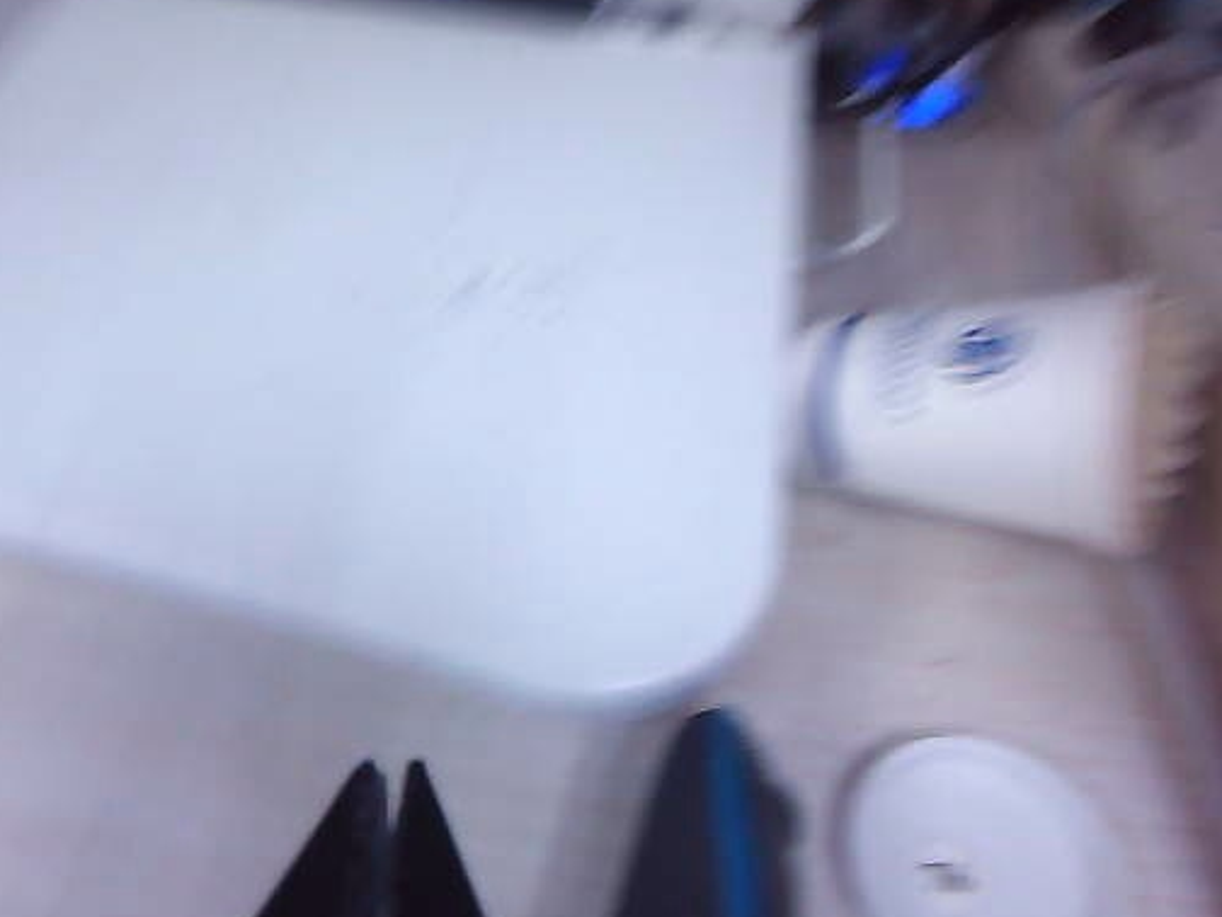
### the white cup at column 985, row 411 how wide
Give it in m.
0.062 m.

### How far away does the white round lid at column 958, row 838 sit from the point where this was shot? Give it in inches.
11.7 in.

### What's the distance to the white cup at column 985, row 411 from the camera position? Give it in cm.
30.4 cm.

